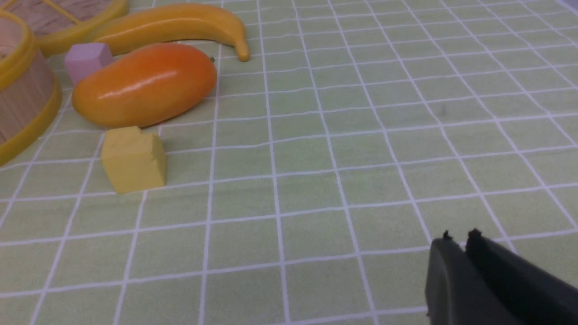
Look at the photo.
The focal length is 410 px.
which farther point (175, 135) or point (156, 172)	Point (175, 135)
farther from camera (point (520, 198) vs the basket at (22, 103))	The basket at (22, 103)
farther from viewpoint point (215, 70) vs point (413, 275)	Point (215, 70)
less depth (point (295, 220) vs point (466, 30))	Point (295, 220)
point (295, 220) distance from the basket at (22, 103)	26 centimetres
